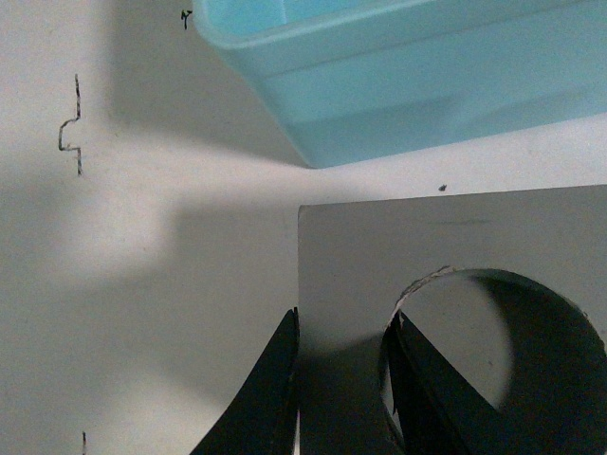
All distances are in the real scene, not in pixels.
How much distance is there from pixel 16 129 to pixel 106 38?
8.2 cm

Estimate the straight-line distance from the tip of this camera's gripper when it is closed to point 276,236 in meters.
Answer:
0.09

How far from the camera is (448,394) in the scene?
69mm

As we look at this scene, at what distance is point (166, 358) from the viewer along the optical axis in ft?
0.61

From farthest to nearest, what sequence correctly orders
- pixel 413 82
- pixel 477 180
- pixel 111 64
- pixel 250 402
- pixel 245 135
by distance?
pixel 111 64, pixel 245 135, pixel 477 180, pixel 413 82, pixel 250 402

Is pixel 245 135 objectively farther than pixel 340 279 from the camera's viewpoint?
Yes

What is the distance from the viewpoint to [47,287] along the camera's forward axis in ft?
0.69

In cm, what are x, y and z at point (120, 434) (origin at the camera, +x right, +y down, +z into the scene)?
(-8.9, 9.8, 18.3)

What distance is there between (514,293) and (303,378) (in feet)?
0.19

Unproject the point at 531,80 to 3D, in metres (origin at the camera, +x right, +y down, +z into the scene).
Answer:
(0.080, -0.054, 0.132)

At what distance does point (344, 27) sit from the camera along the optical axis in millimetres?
90

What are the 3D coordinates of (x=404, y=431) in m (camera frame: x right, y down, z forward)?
(0.023, 0.045, 0.086)

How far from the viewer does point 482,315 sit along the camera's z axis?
4.01 inches

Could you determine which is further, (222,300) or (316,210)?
(222,300)

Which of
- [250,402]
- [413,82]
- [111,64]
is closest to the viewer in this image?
[250,402]

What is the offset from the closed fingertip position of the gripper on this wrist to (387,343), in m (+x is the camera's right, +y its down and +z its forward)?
(0.012, 0.006, -0.007)

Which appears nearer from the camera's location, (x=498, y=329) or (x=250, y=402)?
(x=250, y=402)

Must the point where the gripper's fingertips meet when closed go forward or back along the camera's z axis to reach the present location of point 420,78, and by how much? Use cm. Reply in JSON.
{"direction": "forward", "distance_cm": 1.8}

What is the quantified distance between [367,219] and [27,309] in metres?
0.21

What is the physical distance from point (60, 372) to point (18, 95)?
0.597ft

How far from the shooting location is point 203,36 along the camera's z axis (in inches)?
3.78

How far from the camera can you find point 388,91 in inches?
4.92

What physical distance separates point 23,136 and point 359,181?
0.706 ft

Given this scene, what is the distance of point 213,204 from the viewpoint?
20.2 cm

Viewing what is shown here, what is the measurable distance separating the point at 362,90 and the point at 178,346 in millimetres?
146

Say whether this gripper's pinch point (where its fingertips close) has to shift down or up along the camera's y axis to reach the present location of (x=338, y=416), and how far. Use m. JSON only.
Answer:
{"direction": "down", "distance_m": 0.021}

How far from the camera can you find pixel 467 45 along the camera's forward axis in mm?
105
